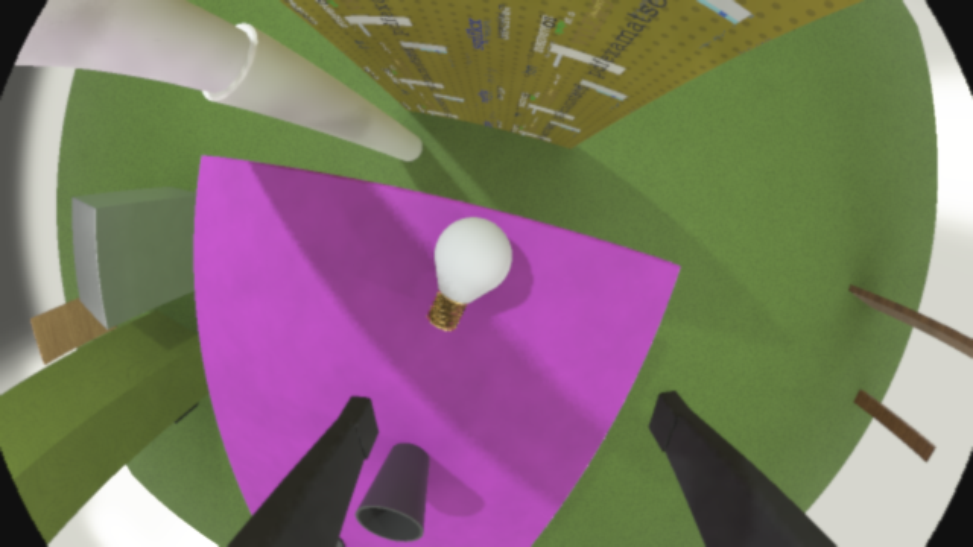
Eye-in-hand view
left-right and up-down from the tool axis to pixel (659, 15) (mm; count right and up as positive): [+145, +254]
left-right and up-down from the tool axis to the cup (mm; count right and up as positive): [-93, -178]
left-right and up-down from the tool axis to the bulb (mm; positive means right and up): [-25, +26]
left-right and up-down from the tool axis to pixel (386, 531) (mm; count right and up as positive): [-112, -236]
